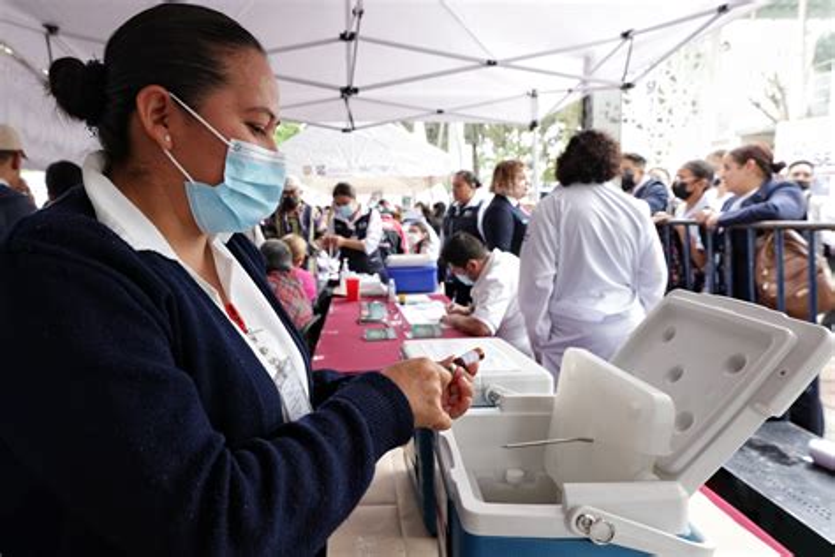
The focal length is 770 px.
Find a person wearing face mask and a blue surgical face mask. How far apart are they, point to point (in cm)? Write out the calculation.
Person wearing face mask: at (756, 208), depth ~ 268.6 cm
Blue surgical face mask: at (236, 185), depth ~ 101.2 cm
Difference across the image ~ 141.8 cm
Depth difference = 268.6 - 101.2 = 167.4 cm
Straight-line distance = sqrt(difference across the image**2 + depth difference**2) = sqrt(141.8**2 + 167.4**2) = 219.4 cm
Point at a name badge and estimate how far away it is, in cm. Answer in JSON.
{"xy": [284, 381], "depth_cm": 98.8}
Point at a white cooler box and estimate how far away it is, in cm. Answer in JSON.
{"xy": [487, 379], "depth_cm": 142.0}
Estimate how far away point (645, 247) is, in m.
2.322
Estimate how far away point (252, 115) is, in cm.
97.9
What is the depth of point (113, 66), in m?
0.949
